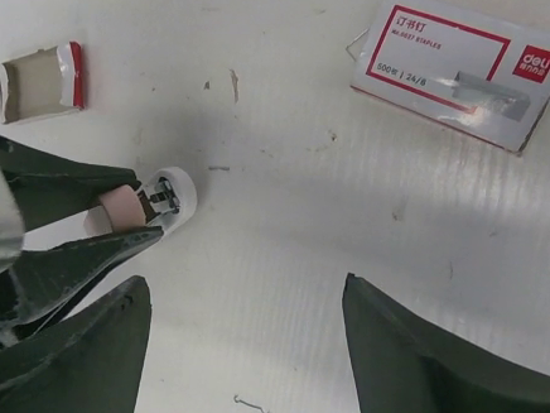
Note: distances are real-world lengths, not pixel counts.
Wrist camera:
The distance from the point at (491, 268) to the point at (164, 118) is 0.17 m.
Of the point at (121, 379) and the point at (158, 203), the more distant from the viewpoint is the point at (158, 203).
The z-distance from the camera to the point at (164, 118) is 0.26 m.
The camera is separated from the point at (244, 408) by 0.24 m.
